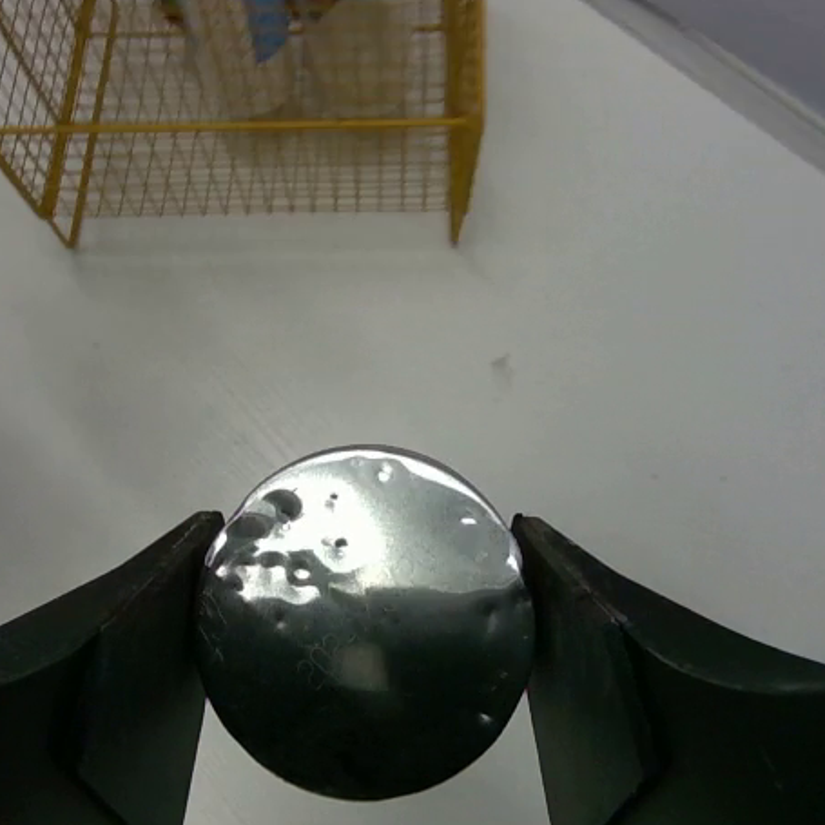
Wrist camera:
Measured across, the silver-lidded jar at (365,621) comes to 0.05 metres.
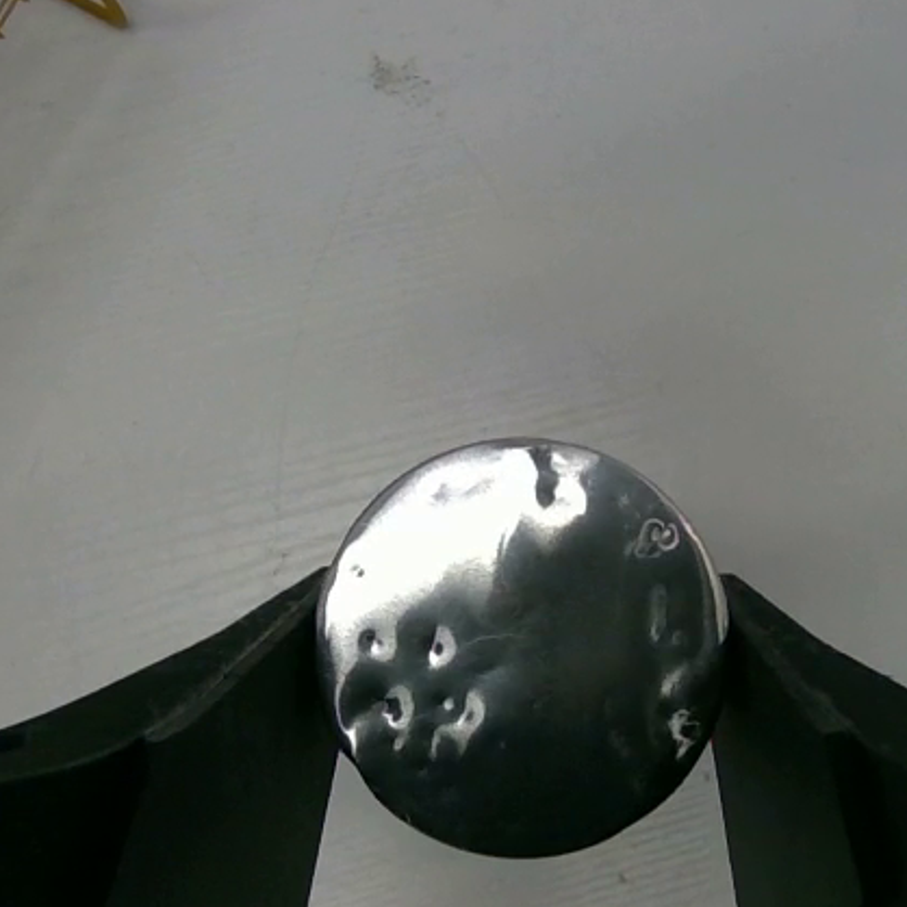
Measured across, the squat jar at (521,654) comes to 0.05 metres.
